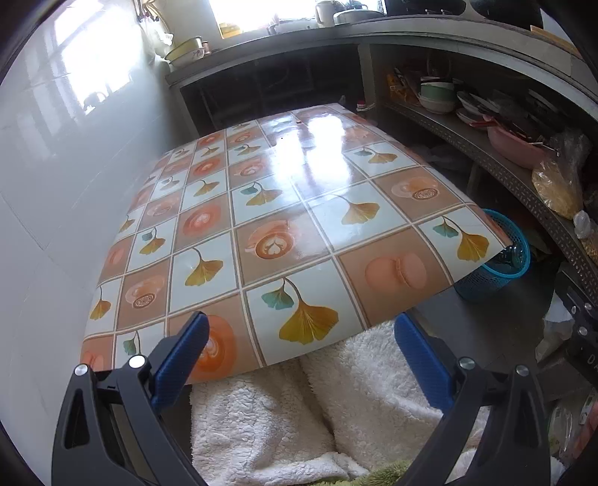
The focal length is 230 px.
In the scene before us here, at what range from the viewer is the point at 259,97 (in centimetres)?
127.0

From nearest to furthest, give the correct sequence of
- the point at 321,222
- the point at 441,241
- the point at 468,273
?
the point at 468,273 < the point at 441,241 < the point at 321,222

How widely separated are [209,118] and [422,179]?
1.596 m

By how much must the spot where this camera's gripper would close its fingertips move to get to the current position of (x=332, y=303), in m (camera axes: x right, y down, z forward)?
(0.030, 0.011, 0.068)

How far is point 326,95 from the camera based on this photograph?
4.229 feet

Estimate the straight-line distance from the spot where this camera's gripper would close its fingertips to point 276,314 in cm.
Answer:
7.6

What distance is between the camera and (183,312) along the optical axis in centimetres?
22.1

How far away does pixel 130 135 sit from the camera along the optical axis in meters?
0.503

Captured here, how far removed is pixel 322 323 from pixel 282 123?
51.6 centimetres

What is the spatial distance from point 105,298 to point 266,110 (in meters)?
1.501

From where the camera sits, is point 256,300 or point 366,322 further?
point 256,300

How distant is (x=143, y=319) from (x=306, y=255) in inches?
8.37

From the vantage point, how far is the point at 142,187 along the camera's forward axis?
48.5cm

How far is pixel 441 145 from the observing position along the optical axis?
1001mm

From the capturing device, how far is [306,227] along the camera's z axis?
0.261 m

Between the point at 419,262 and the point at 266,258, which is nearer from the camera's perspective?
the point at 419,262

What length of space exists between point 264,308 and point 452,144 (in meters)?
0.824

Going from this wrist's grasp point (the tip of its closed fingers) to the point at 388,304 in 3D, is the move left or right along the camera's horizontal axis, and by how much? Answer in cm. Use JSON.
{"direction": "right", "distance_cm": 7.9}

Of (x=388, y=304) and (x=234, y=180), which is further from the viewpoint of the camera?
(x=234, y=180)

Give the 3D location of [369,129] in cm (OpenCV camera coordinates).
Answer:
(14.5, -25.3, 41.2)

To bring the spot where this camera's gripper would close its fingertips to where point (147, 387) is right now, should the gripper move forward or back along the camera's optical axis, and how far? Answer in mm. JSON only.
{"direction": "back", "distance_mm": 77}

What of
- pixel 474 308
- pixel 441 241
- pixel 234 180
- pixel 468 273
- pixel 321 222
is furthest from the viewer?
pixel 474 308

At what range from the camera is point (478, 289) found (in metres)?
0.512

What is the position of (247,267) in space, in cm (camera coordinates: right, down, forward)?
(-5.5, 1.7, 24.2)

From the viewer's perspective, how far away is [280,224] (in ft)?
0.903

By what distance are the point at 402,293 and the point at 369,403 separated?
103mm

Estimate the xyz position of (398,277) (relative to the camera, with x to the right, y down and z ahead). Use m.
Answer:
(0.093, 0.024, 0.200)
